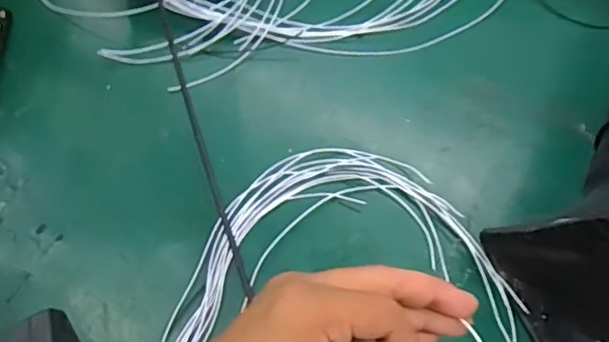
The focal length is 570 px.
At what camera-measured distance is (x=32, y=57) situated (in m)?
0.446

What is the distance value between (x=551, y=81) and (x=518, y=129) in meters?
0.055

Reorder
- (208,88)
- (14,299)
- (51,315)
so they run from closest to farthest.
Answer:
(51,315)
(14,299)
(208,88)

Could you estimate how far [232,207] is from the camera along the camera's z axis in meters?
0.388

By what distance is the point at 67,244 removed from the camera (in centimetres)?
37.2

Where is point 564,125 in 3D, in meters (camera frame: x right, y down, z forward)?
(0.200, -0.035, 0.463)

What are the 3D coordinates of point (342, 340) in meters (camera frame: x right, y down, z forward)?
(0.016, 0.074, 0.248)

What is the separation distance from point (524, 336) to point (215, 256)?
0.664ft

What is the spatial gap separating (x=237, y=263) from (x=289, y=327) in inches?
5.24

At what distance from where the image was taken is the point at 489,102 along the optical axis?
45.9 centimetres

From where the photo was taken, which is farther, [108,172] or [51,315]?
[108,172]

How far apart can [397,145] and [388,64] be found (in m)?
0.067

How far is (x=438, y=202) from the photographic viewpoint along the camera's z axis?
40.7cm

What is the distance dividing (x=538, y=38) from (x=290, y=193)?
0.251 metres

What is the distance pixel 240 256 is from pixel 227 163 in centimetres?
7.8

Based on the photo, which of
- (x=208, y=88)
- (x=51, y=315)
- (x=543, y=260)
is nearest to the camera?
(x=51, y=315)

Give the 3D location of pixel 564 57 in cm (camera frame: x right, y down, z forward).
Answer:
(20.9, -9.2, 48.6)

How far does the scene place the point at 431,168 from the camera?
0.427 metres

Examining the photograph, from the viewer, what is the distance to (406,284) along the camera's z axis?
28.0 centimetres

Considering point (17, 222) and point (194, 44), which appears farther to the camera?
point (194, 44)

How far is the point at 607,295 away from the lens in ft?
1.220

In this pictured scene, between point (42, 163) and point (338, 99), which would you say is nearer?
point (42, 163)

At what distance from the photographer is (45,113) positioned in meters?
0.417
